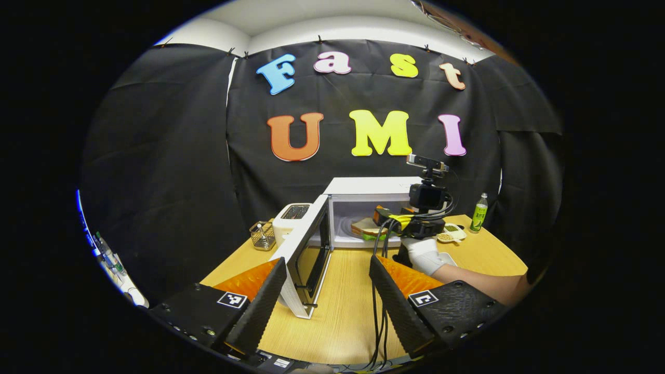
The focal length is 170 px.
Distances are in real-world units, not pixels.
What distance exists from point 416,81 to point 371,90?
1.054 feet

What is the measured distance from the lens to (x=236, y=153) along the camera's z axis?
0.810 meters

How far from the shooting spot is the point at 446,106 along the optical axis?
70.9cm

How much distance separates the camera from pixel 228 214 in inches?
31.67

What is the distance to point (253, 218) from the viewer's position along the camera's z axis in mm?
914

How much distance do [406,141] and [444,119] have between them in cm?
31.9

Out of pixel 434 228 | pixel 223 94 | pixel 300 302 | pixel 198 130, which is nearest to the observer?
pixel 300 302

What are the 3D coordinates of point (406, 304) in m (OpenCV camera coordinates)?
(0.042, 0.072, 0.064)

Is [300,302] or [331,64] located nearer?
[300,302]

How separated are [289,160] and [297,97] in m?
0.411

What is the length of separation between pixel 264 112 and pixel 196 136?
0.403 metres

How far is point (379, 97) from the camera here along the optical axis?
757 millimetres

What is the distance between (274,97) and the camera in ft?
2.515

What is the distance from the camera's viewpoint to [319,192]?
87.3 cm

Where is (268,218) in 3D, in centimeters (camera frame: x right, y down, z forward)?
(-37.5, 19.3, 93.2)

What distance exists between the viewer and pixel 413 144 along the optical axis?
79.6 centimetres

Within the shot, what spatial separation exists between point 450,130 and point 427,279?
1.010 meters

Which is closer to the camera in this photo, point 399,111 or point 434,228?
point 434,228

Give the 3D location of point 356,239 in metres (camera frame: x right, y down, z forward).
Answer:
(0.091, 0.202, 0.573)

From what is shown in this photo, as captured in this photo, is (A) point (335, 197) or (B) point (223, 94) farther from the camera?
(B) point (223, 94)

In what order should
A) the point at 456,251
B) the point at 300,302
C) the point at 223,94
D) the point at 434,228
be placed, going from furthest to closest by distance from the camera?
the point at 223,94, the point at 456,251, the point at 434,228, the point at 300,302

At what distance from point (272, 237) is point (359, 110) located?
31.91 inches

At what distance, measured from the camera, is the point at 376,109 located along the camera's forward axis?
30.58 inches
